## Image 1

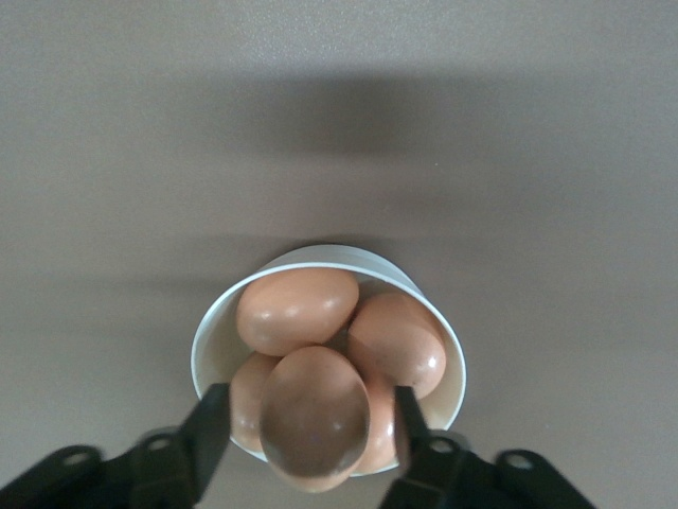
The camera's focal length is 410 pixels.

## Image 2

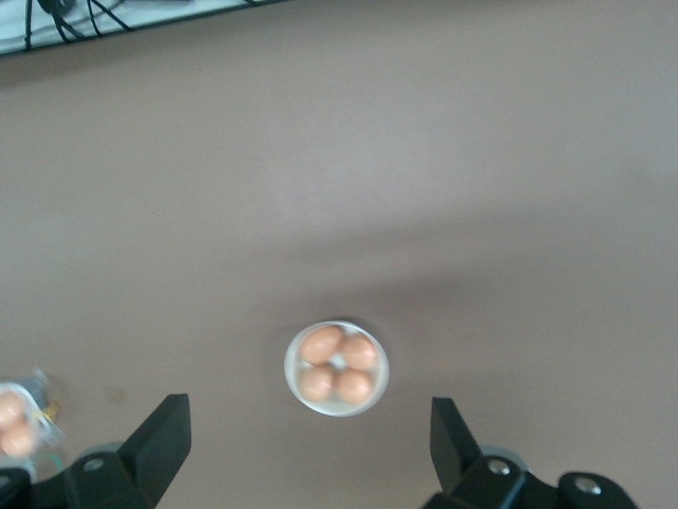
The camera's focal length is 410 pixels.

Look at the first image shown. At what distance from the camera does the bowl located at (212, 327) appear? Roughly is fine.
0.18 meters

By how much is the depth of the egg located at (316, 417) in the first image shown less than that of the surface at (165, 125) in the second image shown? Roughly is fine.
0.37 meters

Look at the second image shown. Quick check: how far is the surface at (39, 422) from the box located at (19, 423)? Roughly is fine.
0.02 meters

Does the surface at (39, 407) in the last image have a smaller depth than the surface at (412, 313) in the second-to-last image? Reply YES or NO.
NO

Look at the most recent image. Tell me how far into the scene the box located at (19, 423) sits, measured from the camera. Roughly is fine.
0.54 meters

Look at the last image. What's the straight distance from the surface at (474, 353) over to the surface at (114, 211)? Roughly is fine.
0.50 meters

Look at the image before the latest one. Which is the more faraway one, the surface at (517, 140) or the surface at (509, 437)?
the surface at (509, 437)

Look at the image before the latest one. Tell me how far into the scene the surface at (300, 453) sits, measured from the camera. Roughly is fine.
0.14 meters

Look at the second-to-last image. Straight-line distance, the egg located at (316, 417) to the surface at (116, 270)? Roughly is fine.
0.14 meters

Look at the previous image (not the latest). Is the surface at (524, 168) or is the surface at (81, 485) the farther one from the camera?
the surface at (524, 168)

